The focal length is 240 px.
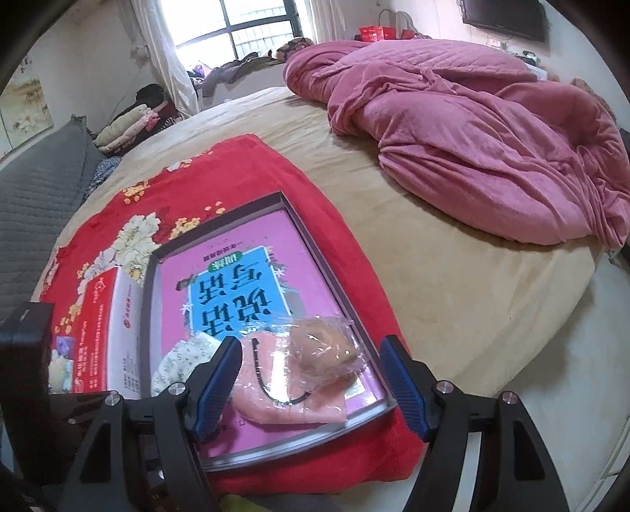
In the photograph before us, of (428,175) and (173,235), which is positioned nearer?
(428,175)

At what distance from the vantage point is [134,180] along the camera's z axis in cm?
71.1

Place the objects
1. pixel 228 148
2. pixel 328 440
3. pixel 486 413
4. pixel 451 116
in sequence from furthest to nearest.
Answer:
pixel 228 148 → pixel 451 116 → pixel 328 440 → pixel 486 413

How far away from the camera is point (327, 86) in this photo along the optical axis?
619 mm

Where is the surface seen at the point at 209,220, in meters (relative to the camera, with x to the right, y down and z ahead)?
(-0.152, -0.081, 0.327)

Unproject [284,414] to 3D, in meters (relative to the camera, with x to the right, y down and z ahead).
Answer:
(-0.022, 0.106, 0.162)

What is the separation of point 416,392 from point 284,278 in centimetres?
21.1

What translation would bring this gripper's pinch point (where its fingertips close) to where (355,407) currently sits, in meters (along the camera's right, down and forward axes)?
(0.034, 0.071, 0.045)

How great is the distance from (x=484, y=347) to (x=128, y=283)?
41.8 centimetres

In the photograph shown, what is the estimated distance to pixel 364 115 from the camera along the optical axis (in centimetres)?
37.9

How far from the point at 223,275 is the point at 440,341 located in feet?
0.86

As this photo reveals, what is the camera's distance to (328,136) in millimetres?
544

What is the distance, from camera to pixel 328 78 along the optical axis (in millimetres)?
606

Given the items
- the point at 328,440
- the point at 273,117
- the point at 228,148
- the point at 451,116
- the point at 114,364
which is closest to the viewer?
the point at 328,440

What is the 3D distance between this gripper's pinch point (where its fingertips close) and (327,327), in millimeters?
49

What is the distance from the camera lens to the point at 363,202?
340 millimetres

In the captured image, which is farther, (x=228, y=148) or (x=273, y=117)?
(x=273, y=117)

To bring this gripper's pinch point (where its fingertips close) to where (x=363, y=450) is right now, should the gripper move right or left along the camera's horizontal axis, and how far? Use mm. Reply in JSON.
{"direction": "right", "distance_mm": 41}

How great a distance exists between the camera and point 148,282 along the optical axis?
283 mm

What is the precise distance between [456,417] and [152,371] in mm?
281

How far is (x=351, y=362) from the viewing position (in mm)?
170

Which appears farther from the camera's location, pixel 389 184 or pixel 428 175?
pixel 389 184

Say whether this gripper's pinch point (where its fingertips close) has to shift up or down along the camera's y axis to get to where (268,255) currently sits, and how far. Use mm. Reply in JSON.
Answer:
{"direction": "up", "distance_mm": 62}

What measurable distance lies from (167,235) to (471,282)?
0.49 m

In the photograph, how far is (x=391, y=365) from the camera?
0.10 meters

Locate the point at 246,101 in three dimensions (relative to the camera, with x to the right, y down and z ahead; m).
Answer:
(-0.412, -1.082, 1.175)

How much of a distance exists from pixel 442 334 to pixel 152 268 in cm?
38.6
